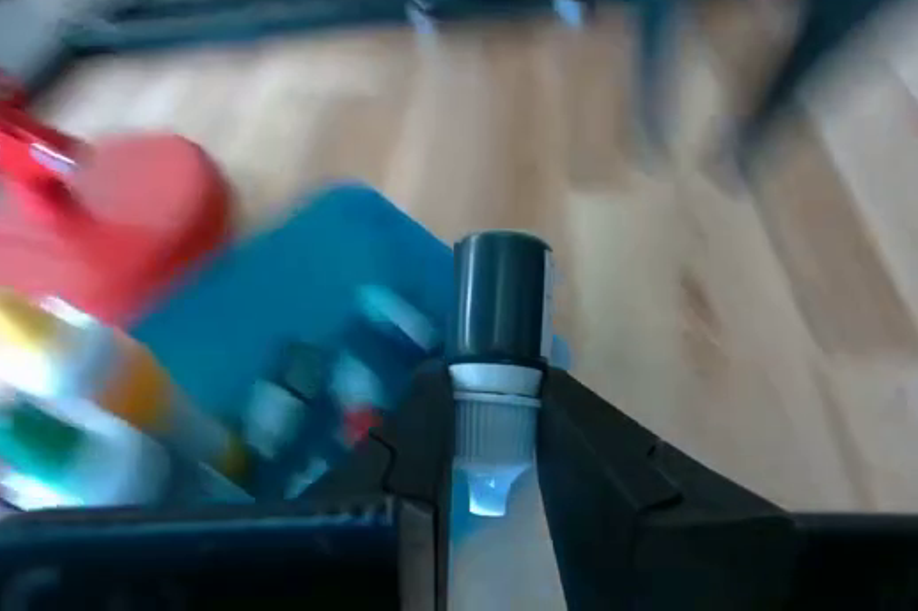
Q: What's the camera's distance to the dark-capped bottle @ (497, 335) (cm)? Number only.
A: 9.8
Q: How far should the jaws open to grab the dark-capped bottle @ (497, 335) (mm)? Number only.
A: 16
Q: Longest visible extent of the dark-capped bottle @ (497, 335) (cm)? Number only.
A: 5.2
